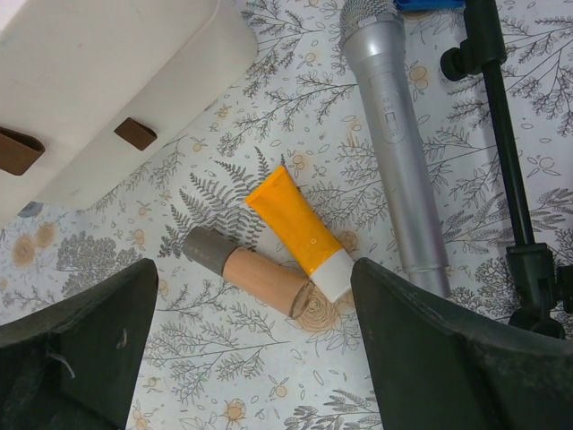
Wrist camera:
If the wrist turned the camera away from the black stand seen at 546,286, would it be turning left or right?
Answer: Left
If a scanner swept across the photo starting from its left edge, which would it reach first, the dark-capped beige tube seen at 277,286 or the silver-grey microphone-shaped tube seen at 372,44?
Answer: The dark-capped beige tube
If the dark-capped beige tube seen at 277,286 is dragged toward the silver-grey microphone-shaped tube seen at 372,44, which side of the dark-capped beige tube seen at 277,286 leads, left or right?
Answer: Right
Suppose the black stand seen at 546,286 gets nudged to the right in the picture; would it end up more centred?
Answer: No
